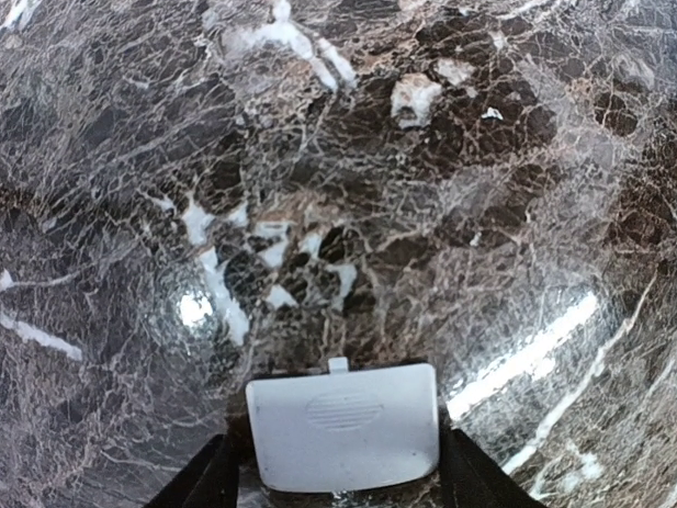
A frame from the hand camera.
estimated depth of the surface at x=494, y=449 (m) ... 0.10
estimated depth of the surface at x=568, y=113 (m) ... 0.09
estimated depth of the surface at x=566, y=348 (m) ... 0.10
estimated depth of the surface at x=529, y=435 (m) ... 0.10
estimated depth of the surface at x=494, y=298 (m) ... 0.09
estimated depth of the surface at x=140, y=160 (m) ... 0.09
